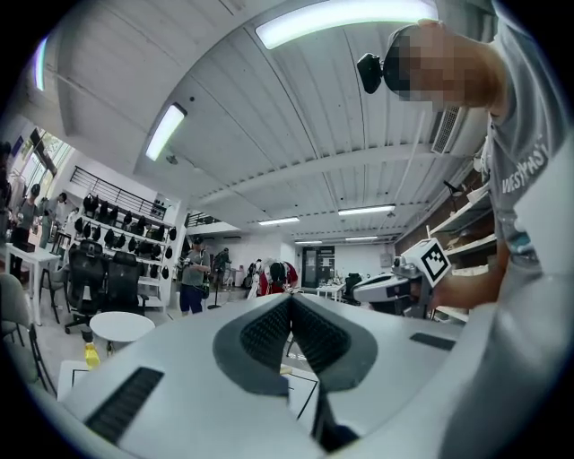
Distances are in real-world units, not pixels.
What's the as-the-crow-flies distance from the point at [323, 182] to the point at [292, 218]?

124 cm

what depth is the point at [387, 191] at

257 cm

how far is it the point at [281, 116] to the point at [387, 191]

264 cm

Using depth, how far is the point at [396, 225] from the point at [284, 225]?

422 cm

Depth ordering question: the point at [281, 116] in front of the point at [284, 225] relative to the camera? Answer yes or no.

yes

